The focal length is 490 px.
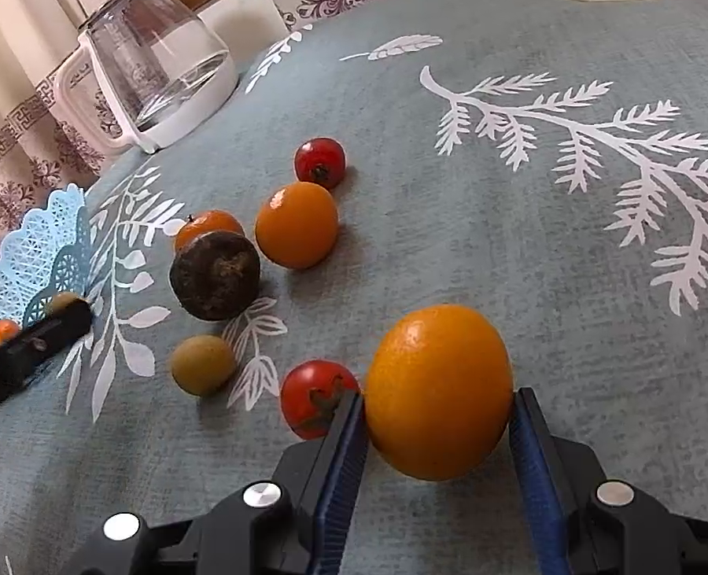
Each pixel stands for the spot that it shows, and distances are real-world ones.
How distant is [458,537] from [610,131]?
0.177 meters

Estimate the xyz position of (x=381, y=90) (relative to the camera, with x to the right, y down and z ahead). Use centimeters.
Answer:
(1.5, -13.4, 31.2)

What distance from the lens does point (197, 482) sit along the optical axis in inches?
6.80

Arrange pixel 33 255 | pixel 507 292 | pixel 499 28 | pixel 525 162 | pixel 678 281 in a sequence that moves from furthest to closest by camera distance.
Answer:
pixel 33 255, pixel 499 28, pixel 525 162, pixel 507 292, pixel 678 281

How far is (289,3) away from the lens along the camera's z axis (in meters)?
0.551

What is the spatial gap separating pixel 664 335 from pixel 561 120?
0.129 metres

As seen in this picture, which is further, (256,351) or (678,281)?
(256,351)

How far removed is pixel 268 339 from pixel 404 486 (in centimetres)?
9.5

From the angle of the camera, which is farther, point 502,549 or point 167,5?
point 167,5

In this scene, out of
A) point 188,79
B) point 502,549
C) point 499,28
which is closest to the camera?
point 502,549

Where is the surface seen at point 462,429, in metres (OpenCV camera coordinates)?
(0.023, 0.032, 0.103)

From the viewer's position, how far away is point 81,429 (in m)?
0.238

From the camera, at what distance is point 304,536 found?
7.4 cm

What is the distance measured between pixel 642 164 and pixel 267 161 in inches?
9.45

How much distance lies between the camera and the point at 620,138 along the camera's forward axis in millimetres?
179

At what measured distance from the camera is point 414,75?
303mm

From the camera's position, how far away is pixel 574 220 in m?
0.164

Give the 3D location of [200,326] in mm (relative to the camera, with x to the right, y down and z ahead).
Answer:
(-79, 20, 240)

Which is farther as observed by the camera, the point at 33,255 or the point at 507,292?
the point at 33,255

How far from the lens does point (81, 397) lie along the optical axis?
25.9 centimetres

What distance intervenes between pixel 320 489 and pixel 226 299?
148 mm

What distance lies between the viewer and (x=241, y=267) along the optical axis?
219 mm

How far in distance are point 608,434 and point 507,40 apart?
27.5cm
